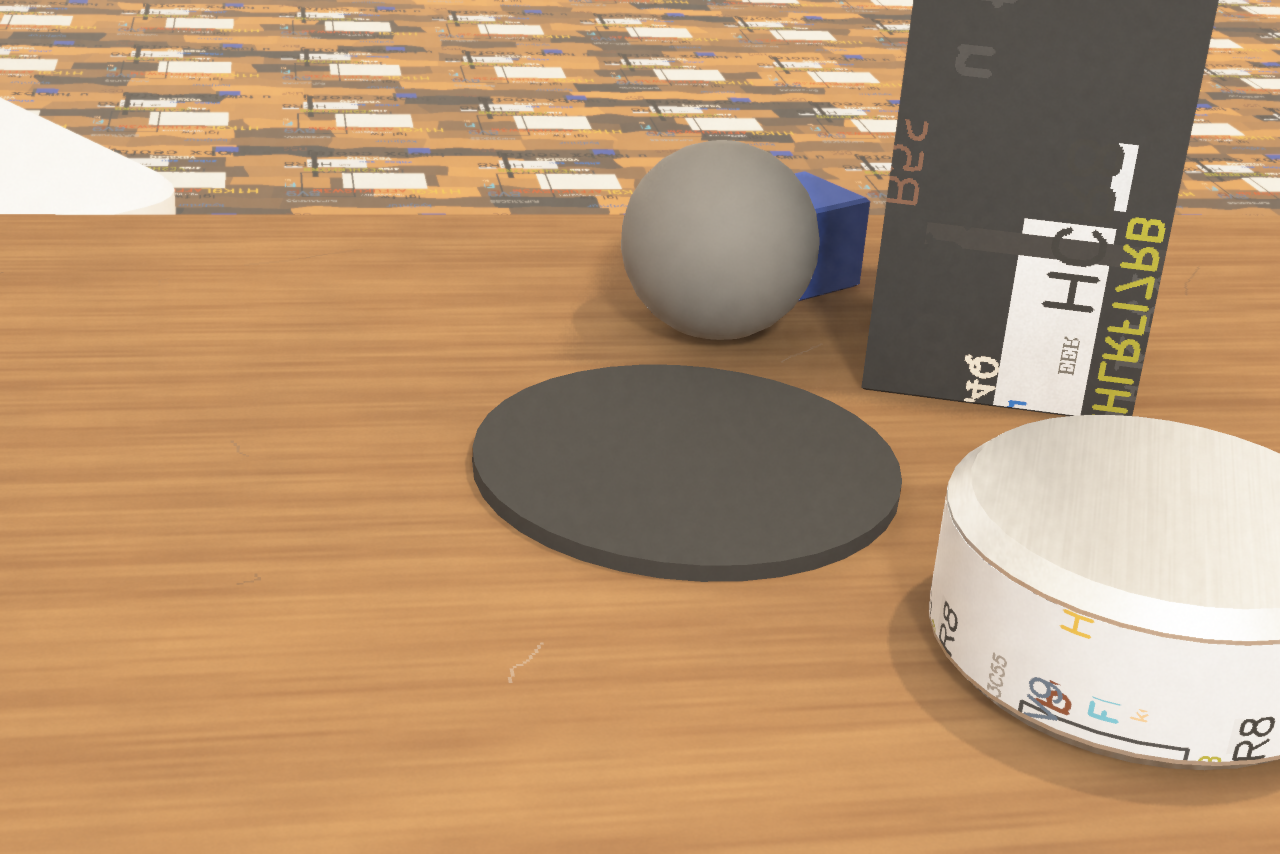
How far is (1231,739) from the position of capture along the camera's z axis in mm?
334

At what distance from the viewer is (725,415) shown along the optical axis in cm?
45.2

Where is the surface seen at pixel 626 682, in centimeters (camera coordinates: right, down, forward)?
(-0.3, 4.9, 35.4)

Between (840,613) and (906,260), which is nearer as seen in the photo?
(840,613)

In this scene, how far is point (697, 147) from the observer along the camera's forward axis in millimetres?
484

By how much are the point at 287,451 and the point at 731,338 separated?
0.13 m

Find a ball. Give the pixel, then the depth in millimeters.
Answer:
(720, 240), 469 millimeters

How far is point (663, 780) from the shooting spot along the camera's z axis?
328mm

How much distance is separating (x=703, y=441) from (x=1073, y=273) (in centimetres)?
10.3

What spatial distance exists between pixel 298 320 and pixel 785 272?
0.429ft

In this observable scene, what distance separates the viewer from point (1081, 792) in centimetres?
33.3

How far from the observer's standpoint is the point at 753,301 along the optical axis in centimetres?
47.7

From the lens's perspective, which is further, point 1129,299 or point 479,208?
point 479,208

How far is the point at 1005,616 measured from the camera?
0.34 metres

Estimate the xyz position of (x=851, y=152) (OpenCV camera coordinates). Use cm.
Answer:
(33.9, -44.0, 296.8)

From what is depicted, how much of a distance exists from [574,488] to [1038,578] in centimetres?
11.8

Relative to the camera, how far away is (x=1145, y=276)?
0.45 meters

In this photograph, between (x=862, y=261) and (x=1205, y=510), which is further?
(x=862, y=261)
